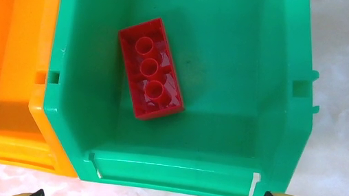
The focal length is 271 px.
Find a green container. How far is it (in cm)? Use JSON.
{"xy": [170, 167], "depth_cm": 15.1}
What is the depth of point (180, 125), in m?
0.19
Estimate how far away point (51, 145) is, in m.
0.16
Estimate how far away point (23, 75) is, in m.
0.24
